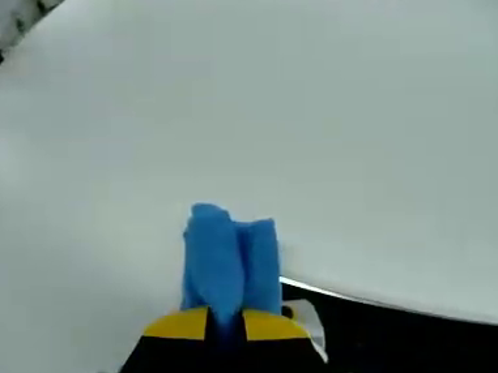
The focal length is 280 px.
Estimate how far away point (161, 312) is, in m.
0.141
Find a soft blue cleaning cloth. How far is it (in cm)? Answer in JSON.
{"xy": [232, 265], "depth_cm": 10.9}
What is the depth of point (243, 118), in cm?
19.0
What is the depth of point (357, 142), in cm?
16.0
